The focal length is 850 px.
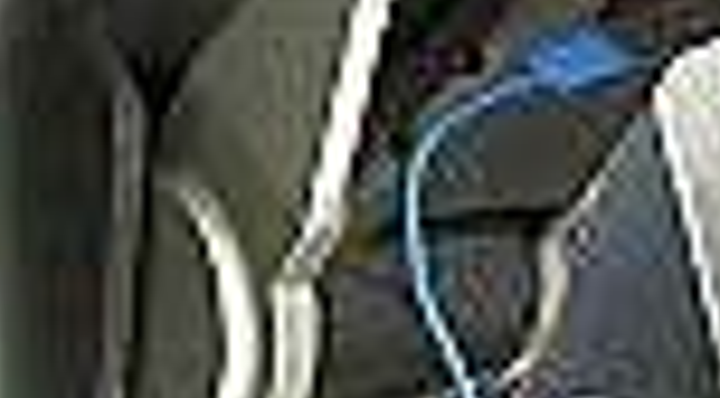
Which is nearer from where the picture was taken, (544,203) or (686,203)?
(544,203)

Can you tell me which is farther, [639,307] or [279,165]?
[639,307]

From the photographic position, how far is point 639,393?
157.1cm

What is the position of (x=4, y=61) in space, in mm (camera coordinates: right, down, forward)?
(-113, -44, 267)

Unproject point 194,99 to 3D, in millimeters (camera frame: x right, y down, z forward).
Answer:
(-53, -31, 270)

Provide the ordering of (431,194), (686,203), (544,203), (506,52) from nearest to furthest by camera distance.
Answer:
(506,52), (431,194), (544,203), (686,203)

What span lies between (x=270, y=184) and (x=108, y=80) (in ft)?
0.201

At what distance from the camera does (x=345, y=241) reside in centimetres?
25.7

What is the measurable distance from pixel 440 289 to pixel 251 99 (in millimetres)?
99

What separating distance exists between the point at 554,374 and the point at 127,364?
1.113 meters

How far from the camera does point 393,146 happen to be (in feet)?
0.799

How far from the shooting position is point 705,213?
4.752 feet

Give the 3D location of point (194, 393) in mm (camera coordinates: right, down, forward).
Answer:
(-52, 61, 261)

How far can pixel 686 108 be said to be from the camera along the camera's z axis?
1.280m

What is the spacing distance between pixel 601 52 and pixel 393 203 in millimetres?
95

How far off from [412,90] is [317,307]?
72mm

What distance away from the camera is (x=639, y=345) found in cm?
152.0

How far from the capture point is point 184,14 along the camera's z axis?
0.359 m

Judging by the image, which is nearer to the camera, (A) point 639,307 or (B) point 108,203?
(B) point 108,203

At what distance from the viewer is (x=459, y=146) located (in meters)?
0.268

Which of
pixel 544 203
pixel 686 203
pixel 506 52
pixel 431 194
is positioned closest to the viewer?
pixel 506 52

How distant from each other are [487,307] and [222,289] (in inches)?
4.63

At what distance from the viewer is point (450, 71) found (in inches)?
9.21
